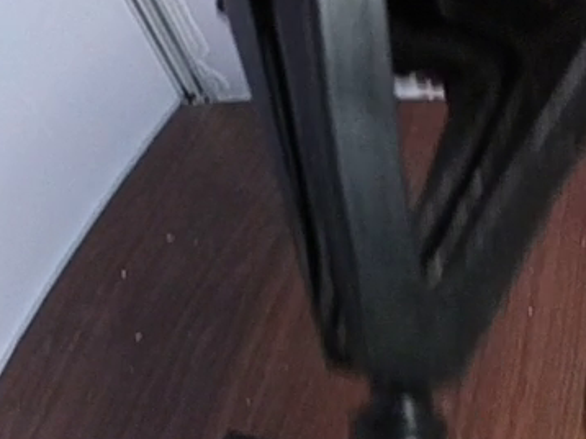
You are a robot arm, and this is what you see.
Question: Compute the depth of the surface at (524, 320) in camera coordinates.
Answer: 14in

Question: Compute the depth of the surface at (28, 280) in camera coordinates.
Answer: 23in

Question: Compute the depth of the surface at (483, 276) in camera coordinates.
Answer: 3in

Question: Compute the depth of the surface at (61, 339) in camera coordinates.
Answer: 20in

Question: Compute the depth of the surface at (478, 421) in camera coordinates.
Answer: 13in

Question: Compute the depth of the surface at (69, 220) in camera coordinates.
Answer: 25in

